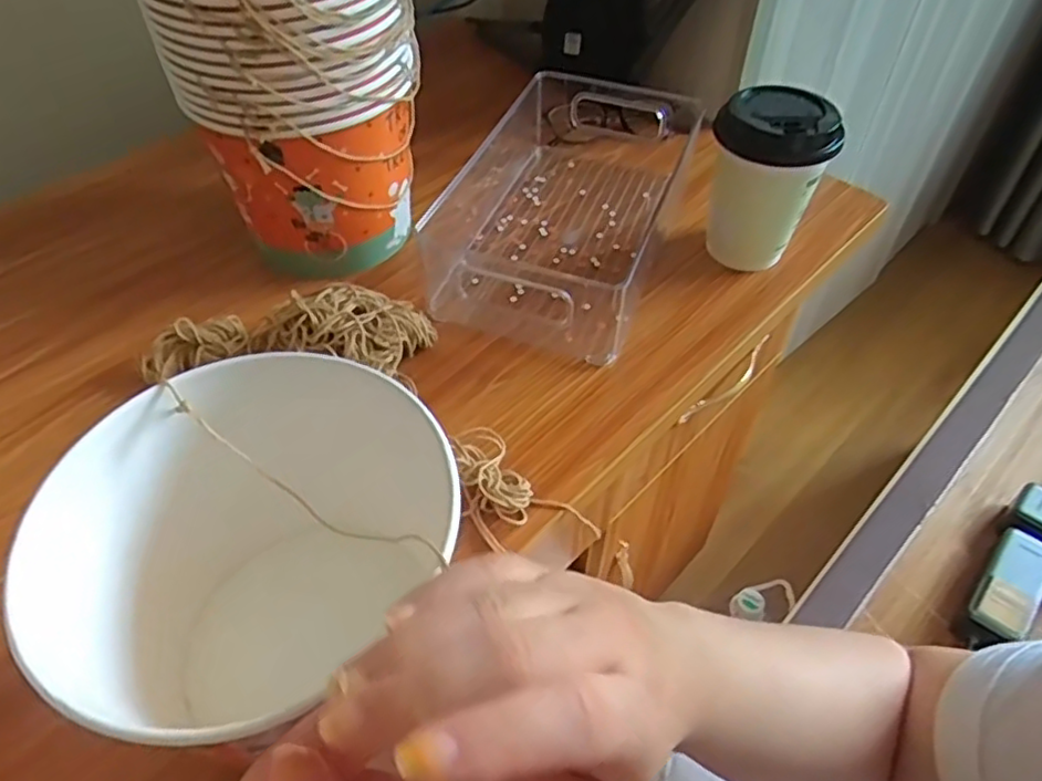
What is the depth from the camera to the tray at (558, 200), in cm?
58.0
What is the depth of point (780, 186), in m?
0.493
